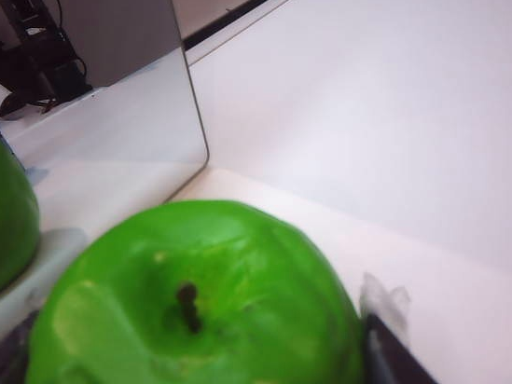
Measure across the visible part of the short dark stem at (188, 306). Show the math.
Real size ≈ 1.0 cm
Edges: (185, 282), (191, 331)
Size in pixels = sqrt((191 - 185)^2 + (331 - 282)^2) = 49 px
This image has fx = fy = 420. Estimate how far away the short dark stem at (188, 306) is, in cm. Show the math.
Distance from the camera = focal length * real size / size in pixels = 420 * 1.0 / 49 = 8.6 cm
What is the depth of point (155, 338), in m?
0.083
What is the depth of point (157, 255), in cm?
9.9
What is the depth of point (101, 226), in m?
0.166
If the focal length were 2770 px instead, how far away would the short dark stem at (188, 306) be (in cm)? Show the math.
Distance from the camera = focal length * real size / size in pixels = 2770 * 1.0 / 49 = 56.5 cm
